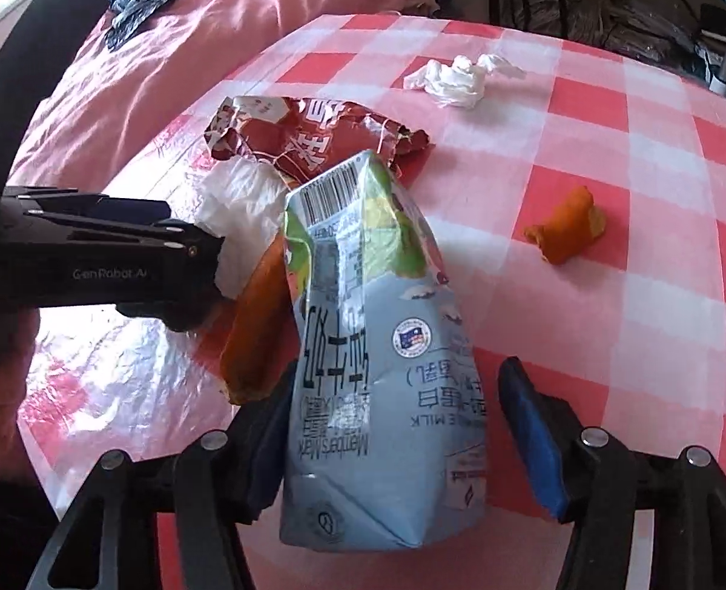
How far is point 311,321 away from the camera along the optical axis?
0.343 feet

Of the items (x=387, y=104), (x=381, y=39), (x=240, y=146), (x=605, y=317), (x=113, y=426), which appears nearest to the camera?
(x=605, y=317)

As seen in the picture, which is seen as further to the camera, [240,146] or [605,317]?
[240,146]

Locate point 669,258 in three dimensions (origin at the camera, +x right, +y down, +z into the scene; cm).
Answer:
(14.3, -1.5, 13.1)

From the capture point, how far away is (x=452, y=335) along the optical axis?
88 millimetres

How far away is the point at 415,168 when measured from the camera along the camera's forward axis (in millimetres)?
192

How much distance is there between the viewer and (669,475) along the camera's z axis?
53 mm

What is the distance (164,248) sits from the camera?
11.5 cm

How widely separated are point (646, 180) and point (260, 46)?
0.400 meters

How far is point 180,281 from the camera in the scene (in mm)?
124

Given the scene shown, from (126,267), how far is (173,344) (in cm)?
7.4

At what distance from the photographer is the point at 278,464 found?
84 millimetres

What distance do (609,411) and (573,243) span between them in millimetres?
71

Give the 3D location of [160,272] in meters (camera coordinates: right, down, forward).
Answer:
(-0.071, -0.007, 0.116)

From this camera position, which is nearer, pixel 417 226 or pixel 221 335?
pixel 417 226

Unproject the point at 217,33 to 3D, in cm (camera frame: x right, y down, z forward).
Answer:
(-17.8, -29.2, 32.5)

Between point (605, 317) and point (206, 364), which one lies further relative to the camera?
point (206, 364)

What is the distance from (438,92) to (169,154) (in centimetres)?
21.6

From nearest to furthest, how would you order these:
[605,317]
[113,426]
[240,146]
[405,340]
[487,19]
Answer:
[405,340] < [605,317] < [113,426] < [240,146] < [487,19]

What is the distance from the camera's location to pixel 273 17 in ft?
1.166

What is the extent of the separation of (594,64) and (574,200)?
190mm

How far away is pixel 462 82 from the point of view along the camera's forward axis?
202mm

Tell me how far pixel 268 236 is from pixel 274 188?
0.029 m
